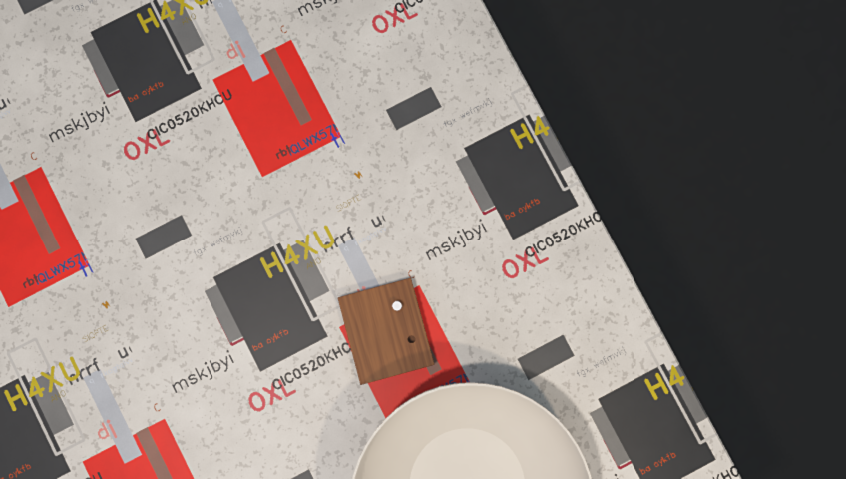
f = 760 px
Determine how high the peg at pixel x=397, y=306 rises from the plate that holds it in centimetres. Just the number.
0.9
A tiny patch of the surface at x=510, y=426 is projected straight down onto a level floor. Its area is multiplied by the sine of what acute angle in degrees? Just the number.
52
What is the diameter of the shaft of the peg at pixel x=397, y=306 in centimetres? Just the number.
0.8
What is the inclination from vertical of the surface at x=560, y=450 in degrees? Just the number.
34
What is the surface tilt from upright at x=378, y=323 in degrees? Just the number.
90
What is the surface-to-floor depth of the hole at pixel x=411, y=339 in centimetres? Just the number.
0.9
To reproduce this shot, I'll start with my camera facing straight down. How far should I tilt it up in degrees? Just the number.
4
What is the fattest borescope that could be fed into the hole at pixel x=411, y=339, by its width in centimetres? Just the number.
0.7
